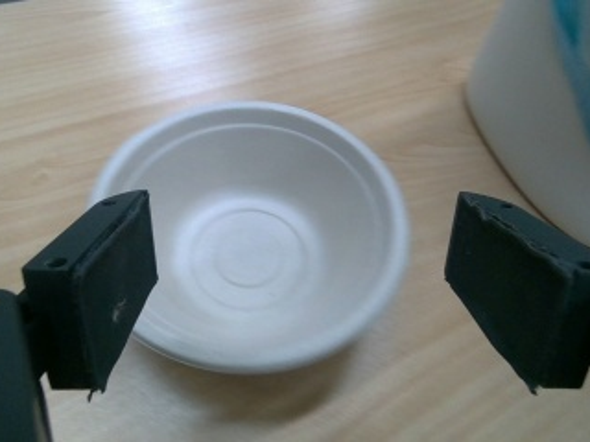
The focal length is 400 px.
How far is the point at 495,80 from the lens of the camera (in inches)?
9.90

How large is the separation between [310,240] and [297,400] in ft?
0.262

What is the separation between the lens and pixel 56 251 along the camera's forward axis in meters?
0.071

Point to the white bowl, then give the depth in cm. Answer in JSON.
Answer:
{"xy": [255, 229], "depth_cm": 21.4}

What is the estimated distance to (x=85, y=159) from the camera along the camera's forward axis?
230 millimetres

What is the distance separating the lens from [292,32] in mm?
323

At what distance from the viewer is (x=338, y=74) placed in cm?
29.6

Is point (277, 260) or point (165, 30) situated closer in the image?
point (277, 260)

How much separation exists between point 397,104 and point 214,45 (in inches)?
5.72

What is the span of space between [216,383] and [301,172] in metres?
0.111

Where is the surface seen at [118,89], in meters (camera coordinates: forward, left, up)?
(0.267, 0.120, 0.090)

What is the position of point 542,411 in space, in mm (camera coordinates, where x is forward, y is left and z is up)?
(176, -107, -82)

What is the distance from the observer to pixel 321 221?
215 mm

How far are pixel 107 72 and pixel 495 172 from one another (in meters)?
0.268

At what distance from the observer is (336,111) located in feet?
0.897

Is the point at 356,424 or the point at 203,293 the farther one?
the point at 203,293

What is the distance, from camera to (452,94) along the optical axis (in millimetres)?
295

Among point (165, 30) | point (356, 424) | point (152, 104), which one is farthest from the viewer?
point (165, 30)
